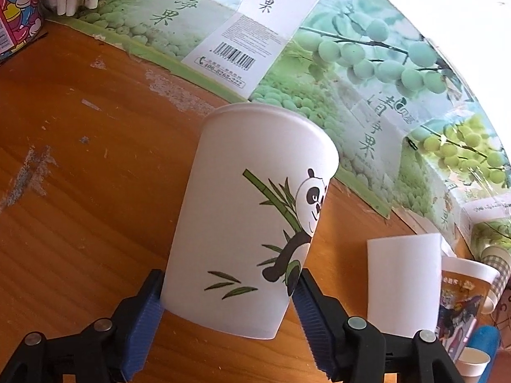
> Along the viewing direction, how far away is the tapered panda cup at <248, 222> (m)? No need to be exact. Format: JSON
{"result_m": 0.09}
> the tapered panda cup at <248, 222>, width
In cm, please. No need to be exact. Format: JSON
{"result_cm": 5}
